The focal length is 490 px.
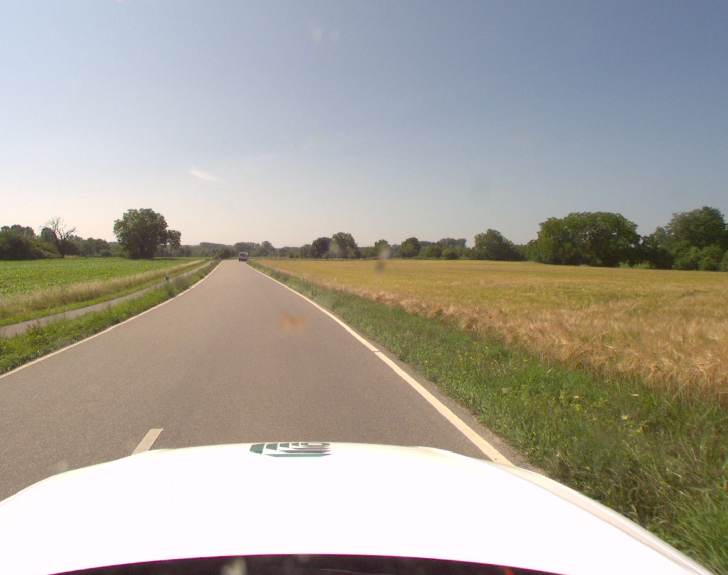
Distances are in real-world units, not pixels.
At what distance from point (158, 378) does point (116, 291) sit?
83.6ft

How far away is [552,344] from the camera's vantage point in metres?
7.82

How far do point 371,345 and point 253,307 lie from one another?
8.33m

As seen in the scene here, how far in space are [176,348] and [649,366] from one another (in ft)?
23.0

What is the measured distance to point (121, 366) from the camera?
7073 mm

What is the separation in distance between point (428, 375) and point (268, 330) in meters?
5.16

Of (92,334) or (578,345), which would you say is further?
(92,334)

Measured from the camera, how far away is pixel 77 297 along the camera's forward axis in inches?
851

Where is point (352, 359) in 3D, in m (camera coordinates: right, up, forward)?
(-0.26, -1.09, 7.75)

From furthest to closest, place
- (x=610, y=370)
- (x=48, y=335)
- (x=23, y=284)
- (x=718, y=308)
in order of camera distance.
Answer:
(x=23, y=284) > (x=718, y=308) > (x=48, y=335) > (x=610, y=370)

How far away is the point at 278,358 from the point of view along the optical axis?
7733 millimetres

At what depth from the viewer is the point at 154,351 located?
847 cm

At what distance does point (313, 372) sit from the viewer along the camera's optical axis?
22.8 ft

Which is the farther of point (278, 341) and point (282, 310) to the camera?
point (282, 310)

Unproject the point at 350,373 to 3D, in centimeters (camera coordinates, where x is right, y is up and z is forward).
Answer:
(-25, -115, 685)

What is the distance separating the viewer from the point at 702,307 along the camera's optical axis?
14419 mm

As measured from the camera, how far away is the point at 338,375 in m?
6.65

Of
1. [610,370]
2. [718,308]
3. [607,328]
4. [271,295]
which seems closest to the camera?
[610,370]

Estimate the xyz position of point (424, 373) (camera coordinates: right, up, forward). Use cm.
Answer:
(72, -110, 677)

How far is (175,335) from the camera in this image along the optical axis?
10.3 meters

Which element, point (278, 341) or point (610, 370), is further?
point (278, 341)

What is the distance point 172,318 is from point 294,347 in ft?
21.4

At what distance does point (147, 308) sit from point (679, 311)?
49.9 ft
